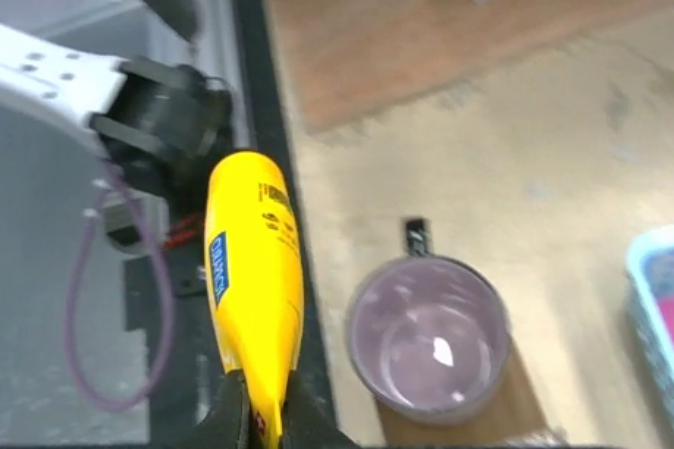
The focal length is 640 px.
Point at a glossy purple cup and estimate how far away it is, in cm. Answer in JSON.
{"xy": [428, 317], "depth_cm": 43.1}
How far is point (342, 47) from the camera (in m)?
0.587
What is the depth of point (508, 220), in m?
0.482
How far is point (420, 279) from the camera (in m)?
0.390
